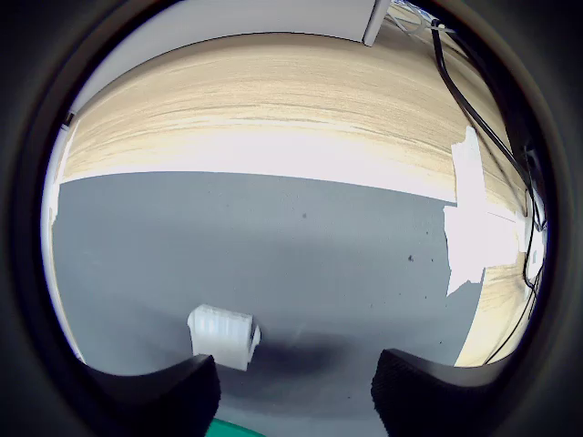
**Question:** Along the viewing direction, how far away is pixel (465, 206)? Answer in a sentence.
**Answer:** The camera is 10.0 centimetres from pixel (465, 206).

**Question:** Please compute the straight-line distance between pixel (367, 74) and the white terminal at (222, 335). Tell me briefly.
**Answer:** 14.0 centimetres or so.

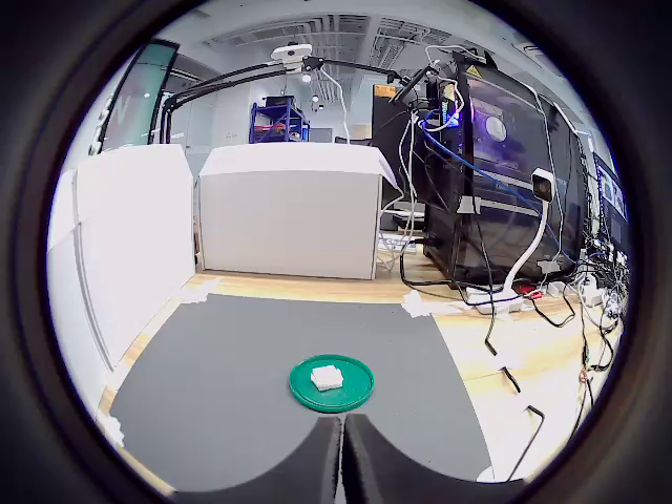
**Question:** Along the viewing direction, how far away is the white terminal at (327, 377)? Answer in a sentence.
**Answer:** The camera is 27.2 centimetres from the white terminal at (327, 377).

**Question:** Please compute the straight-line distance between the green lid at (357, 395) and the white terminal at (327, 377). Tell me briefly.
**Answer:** 3.5 centimetres or so.

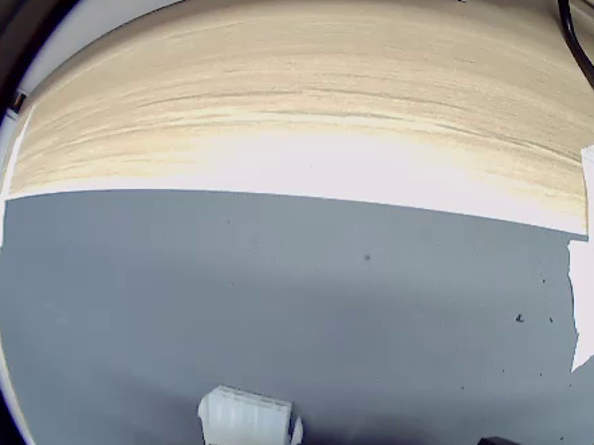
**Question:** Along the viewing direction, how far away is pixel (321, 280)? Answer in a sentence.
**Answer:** The camera is 10.2 centimetres from pixel (321, 280).

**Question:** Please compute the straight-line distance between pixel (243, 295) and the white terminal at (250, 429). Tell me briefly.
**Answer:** 3.9 centimetres or so.

